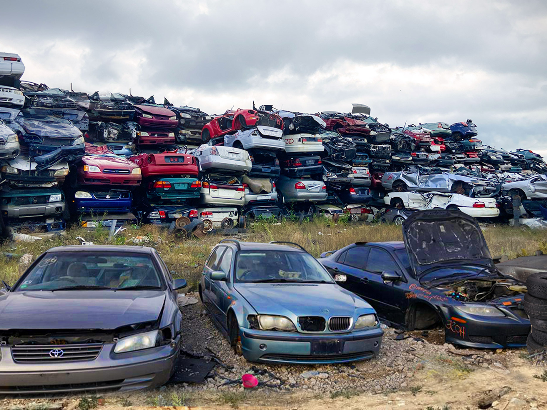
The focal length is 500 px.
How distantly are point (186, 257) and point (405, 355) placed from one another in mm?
7733

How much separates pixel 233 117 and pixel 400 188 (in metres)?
8.00

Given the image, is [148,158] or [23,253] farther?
[148,158]

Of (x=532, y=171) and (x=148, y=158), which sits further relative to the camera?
(x=532, y=171)

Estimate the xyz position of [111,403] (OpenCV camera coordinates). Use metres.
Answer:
(-1.37, 1.68, 4.12)

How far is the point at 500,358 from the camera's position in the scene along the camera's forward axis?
5733 millimetres

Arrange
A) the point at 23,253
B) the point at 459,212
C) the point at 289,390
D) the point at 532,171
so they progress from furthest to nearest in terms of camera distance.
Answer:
the point at 532,171 > the point at 23,253 > the point at 459,212 > the point at 289,390

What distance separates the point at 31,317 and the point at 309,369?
2903mm

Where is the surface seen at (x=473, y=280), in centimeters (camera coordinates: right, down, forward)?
(272, 103, 681)

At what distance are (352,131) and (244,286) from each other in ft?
66.1

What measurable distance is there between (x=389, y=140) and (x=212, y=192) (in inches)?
457

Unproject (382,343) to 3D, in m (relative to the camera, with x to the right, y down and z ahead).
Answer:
(1.41, 1.79, 6.41)

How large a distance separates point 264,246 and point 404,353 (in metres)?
2.32

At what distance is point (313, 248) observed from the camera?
13822 mm

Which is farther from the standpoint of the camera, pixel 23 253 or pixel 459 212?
pixel 23 253

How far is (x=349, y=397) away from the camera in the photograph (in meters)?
4.60

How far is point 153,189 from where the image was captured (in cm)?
1687

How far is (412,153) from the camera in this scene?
88.7 ft

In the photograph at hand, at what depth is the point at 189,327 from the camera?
23.2 ft

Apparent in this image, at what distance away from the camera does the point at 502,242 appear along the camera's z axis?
15.7 m

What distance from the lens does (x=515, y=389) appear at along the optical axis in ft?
15.3

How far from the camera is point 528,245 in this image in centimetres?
1521

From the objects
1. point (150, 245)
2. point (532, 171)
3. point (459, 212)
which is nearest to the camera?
point (459, 212)
